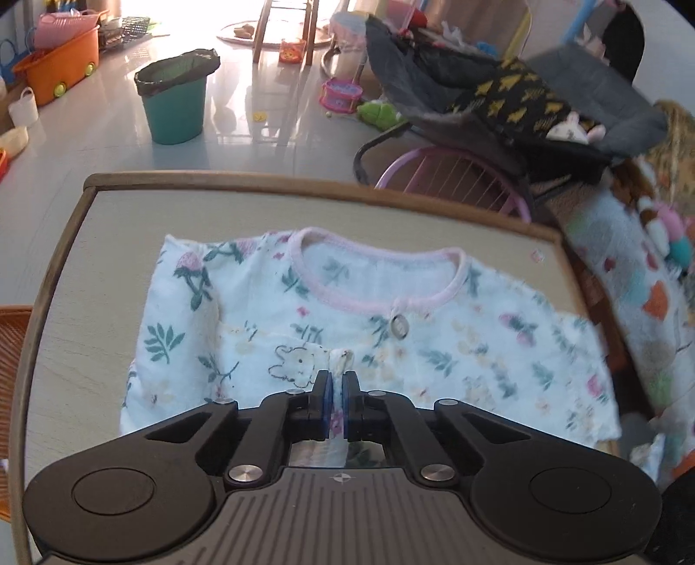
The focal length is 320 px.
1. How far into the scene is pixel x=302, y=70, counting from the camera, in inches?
That's 54.4 in.
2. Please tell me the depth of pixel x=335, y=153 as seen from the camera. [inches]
Roughly 41.0 in from the viewpoint.
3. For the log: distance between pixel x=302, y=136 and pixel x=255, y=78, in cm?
Approximately 57.2 cm.
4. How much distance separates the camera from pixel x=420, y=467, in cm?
The camera is 6.3 cm from pixel x=420, y=467.
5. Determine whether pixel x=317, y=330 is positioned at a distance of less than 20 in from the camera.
yes
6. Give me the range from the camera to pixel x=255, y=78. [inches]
Roughly 49.1 in.
